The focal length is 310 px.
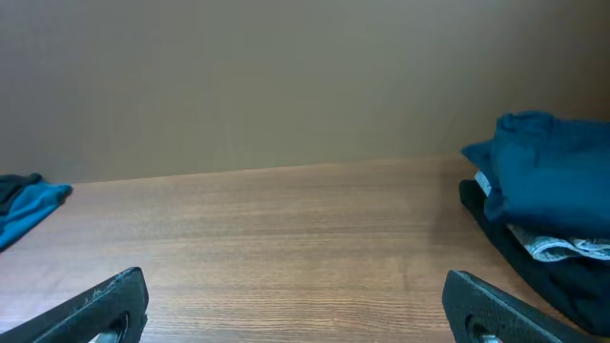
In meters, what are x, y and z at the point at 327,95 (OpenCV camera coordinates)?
(0.046, -0.137, 0.565)

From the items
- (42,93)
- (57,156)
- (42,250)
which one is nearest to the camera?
(42,250)

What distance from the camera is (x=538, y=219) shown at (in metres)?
0.282

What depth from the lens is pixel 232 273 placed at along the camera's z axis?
374mm

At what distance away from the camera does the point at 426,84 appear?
54.0 centimetres

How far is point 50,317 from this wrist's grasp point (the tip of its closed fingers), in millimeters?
61

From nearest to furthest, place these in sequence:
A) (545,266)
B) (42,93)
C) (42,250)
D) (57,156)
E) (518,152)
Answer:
(545,266) < (518,152) < (42,250) < (42,93) < (57,156)

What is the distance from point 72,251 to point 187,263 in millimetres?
208

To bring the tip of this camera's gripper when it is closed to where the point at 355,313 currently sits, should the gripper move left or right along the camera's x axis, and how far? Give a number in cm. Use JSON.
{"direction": "right", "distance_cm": 5.2}

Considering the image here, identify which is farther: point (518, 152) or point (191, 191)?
point (191, 191)

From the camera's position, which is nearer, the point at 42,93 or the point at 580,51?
the point at 580,51

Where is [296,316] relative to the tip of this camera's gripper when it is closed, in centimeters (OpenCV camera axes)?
(-0.5, 11.0, 21.1)

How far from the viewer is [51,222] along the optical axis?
0.558 meters

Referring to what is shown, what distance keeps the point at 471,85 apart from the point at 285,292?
46.5cm

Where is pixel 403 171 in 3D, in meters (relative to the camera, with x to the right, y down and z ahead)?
(0.181, 0.001, 0.550)

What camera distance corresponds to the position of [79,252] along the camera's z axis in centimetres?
46.0

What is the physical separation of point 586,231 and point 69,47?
786 mm

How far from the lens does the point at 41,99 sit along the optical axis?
0.617 meters

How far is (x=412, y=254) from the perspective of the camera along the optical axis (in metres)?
0.361

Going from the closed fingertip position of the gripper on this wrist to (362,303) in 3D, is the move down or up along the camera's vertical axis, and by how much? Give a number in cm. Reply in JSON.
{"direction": "down", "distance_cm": 9.9}

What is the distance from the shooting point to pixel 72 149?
0.670 m

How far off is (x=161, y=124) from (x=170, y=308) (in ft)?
1.307

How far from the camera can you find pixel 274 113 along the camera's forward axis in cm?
59.0

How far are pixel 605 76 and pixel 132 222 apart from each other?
2.701ft

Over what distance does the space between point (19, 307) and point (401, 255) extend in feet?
1.522

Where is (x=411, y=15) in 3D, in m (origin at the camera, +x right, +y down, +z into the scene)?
(0.174, -0.247, 0.489)

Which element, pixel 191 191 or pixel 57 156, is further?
pixel 57 156
